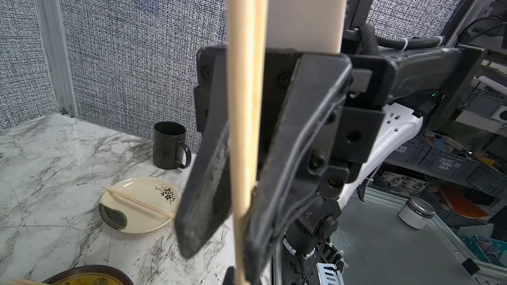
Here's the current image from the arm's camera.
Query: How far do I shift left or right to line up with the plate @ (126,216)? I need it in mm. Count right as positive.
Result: -210
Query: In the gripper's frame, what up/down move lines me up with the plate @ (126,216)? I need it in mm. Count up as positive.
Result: -180
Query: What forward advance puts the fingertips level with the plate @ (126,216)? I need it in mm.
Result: 241
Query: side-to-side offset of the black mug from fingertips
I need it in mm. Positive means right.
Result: -164
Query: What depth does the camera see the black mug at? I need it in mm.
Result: 505
